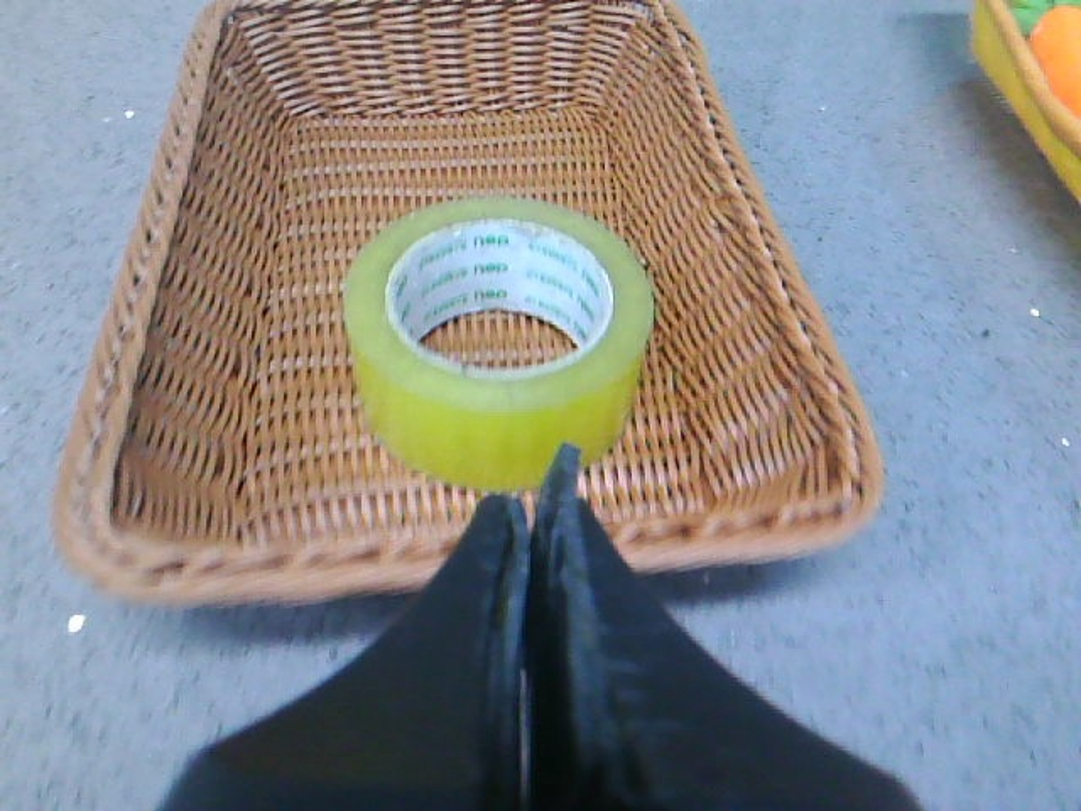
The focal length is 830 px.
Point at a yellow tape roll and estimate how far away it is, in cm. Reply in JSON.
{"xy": [475, 426], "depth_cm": 26.6}
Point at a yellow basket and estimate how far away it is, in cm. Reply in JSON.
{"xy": [1004, 54], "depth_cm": 46.1}
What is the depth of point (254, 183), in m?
0.392
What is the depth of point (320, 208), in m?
0.406
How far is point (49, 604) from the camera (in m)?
0.282
